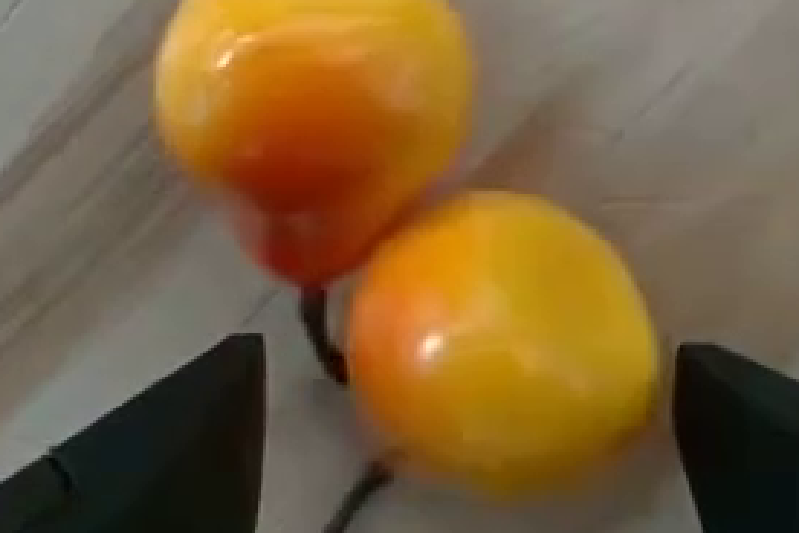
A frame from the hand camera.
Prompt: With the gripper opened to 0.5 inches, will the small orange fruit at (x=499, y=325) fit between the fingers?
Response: No.

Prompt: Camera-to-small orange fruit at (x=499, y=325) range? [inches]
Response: That's 3.4 inches.

